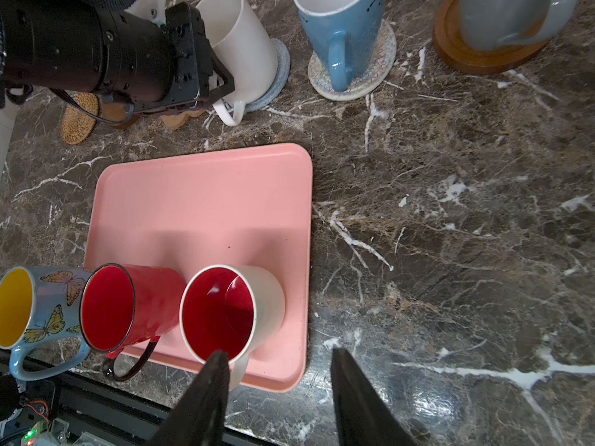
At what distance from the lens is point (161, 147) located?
15.53 inches

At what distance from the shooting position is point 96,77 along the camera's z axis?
155mm

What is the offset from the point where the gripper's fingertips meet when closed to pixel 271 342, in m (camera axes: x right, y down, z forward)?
(-0.023, 0.080, 0.194)

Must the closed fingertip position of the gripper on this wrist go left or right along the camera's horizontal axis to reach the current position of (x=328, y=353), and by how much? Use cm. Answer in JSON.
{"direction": "right", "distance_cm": 4.0}

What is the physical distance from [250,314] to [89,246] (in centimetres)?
31.3

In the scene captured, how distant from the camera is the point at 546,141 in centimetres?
24.8

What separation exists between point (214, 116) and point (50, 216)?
0.392m

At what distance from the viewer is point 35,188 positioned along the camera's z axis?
48.4cm

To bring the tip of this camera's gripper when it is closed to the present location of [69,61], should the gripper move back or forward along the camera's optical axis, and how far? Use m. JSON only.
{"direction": "forward", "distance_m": 0.044}

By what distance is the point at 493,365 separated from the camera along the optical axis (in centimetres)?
23.2

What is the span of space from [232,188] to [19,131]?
2.037 feet

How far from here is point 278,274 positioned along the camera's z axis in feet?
0.981

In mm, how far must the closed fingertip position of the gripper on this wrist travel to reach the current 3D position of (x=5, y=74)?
194

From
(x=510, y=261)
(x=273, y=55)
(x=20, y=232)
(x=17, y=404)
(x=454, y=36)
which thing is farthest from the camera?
(x=20, y=232)

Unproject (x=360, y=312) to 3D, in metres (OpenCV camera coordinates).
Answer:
(0.066, 0.088, 0.269)

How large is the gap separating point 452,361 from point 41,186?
73.6 centimetres

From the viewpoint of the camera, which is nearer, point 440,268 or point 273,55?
point 440,268

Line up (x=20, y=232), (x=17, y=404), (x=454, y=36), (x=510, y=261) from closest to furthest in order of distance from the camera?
(x=510, y=261), (x=454, y=36), (x=17, y=404), (x=20, y=232)

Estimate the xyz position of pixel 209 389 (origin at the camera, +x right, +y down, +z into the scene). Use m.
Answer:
(-0.026, 0.045, 0.071)

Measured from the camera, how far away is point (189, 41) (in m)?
0.190

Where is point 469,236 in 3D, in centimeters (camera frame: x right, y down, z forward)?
(16.5, 1.3, 25.3)

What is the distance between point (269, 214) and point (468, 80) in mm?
255

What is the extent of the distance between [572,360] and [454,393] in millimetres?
92

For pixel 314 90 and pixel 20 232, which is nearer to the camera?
pixel 314 90

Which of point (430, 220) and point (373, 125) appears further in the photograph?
point (373, 125)

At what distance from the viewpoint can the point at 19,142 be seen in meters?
0.532

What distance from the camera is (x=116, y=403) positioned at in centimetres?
34.6
